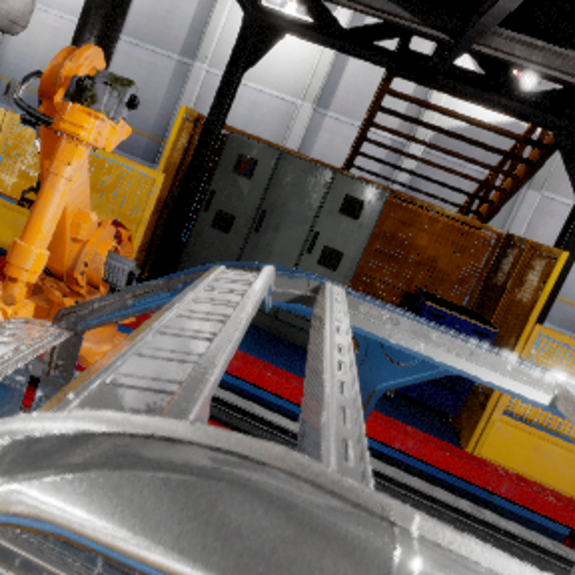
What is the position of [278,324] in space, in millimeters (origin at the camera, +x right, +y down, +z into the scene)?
(-170, 430, 8278)

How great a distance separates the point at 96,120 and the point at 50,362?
127cm

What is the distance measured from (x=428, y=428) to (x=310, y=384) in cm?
655

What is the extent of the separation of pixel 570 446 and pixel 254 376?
3752 millimetres

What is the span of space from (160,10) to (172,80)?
255 centimetres

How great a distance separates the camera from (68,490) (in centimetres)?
61

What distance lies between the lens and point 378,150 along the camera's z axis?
22410mm

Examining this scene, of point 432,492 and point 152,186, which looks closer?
point 432,492

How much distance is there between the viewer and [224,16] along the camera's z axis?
71.1 ft

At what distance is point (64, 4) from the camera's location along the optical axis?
22.0 metres

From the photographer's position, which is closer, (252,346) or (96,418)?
(96,418)

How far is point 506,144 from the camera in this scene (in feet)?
72.7

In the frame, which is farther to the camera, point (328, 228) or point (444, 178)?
point (444, 178)

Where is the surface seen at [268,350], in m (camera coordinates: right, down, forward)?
(-0.27, 0.69, 7.56)

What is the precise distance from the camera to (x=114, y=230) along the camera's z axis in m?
4.01

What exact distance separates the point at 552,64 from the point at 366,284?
14.1 ft

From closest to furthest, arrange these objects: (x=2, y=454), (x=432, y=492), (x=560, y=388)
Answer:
(x=2, y=454) < (x=560, y=388) < (x=432, y=492)

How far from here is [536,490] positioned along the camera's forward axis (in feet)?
16.3

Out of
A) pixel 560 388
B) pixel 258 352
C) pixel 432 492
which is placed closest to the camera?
pixel 560 388

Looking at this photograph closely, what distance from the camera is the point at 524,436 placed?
6.99m

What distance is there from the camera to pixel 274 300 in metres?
1.78

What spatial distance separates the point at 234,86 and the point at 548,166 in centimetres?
1763

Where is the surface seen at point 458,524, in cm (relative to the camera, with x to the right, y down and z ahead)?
(108, 153, 462)
